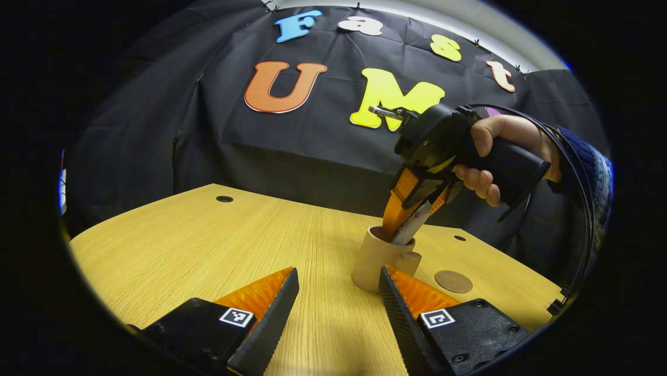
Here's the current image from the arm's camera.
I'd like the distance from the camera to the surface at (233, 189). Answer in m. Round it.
Approximately 0.60 metres.
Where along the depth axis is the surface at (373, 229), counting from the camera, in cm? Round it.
Estimated at 26 centimetres.
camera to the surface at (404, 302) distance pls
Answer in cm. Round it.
Approximately 9 centimetres.
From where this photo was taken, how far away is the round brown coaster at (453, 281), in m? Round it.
It's 0.26 metres away.
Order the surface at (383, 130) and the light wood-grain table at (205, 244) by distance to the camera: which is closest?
the light wood-grain table at (205, 244)
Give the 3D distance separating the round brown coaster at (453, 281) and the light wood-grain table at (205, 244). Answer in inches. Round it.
roughly 18 inches
